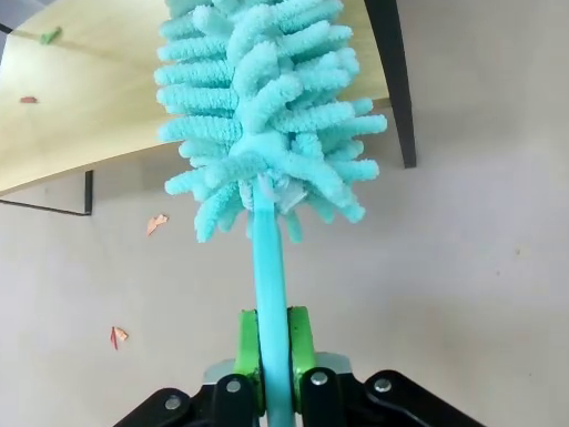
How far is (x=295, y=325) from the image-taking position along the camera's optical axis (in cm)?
12.8

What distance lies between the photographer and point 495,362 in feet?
1.035

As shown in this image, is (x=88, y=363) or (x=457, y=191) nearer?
(x=457, y=191)

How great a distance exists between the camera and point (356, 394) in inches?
4.05

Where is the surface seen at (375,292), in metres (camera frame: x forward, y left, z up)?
(0.371, -0.086, -0.074)

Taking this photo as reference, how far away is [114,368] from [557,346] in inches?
21.52

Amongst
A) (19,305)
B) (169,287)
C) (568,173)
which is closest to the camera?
(568,173)

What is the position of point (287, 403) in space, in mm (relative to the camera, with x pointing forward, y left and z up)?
(115, -2, -58)

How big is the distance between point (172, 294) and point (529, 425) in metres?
0.423

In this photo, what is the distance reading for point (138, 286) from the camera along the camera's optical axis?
503mm

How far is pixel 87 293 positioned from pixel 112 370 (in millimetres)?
124

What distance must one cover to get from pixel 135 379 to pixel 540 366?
0.487 m

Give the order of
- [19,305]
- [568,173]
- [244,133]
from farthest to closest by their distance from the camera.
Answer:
[19,305], [568,173], [244,133]

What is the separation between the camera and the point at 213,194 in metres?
0.137

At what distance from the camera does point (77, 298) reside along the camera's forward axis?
561mm

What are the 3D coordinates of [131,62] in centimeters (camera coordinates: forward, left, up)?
(29.3, 12.1, 12.2)

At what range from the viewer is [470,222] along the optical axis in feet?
1.109

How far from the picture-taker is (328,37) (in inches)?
4.86

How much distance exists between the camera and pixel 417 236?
359 millimetres

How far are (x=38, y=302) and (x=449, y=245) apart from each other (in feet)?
2.075

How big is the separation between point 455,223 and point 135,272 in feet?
1.287

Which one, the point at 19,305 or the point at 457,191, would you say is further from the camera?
the point at 19,305

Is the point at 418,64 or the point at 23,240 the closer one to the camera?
the point at 418,64
